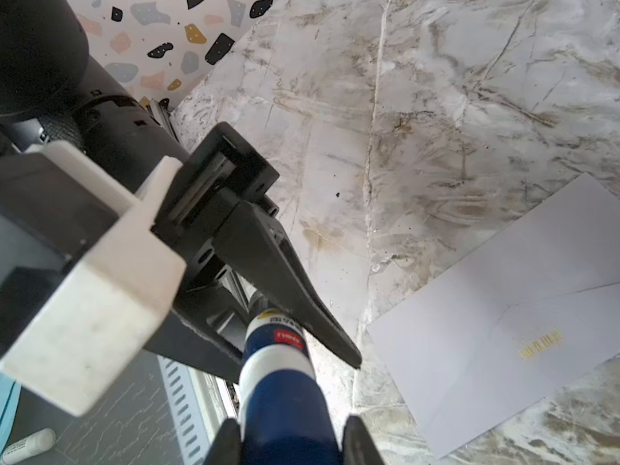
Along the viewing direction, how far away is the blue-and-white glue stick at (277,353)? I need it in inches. Roughly 4.7 inches.
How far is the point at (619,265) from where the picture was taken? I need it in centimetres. Roughly 29.4 centimetres.
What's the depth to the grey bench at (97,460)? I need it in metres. Roughly 0.466 metres.
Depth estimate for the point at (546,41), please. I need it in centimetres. Roughly 37.1 centimetres.
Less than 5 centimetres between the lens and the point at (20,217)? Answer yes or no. No.
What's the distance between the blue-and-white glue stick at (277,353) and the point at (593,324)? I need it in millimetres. Roughly 275 millimetres.
